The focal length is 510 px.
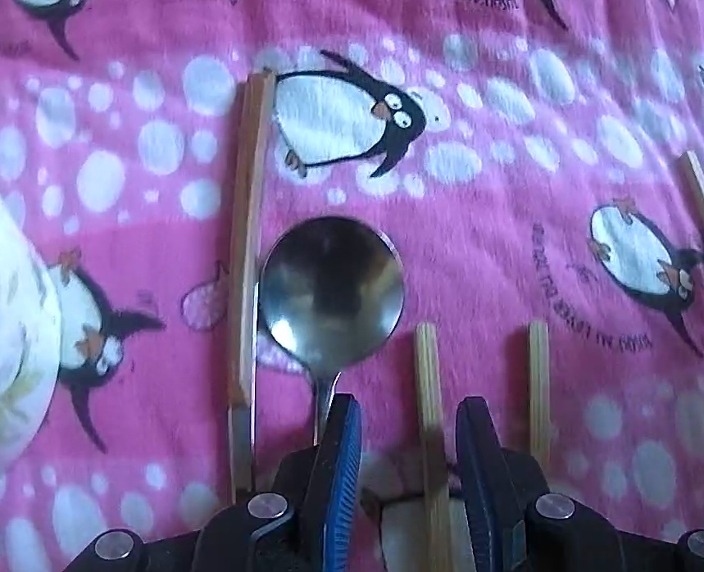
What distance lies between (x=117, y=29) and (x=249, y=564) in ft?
0.59

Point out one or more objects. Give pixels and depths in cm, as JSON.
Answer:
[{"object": "wood-handled fork", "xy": [247, 217], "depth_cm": 15.1}, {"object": "steel spoon", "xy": [333, 283], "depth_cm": 14.0}, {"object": "pink penguin cloth", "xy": [492, 29], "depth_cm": 17.5}]

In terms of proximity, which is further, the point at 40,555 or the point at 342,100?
the point at 342,100

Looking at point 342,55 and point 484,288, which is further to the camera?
point 342,55

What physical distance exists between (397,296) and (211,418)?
0.06 meters

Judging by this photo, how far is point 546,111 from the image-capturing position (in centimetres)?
17.6

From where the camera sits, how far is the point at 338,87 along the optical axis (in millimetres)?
171

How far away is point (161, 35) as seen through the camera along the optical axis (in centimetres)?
16.1

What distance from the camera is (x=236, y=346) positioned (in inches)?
5.39

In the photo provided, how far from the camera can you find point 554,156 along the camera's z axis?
0.552ft

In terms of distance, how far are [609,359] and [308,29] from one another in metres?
0.15

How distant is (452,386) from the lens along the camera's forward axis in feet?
0.45

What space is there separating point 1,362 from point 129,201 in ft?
0.23

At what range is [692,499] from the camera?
12.5 cm

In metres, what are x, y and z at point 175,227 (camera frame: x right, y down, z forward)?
(-0.055, -0.018, 0.151)

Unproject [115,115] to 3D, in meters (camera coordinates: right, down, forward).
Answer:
(-0.087, -0.061, 0.162)

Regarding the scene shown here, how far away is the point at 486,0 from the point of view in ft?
0.56
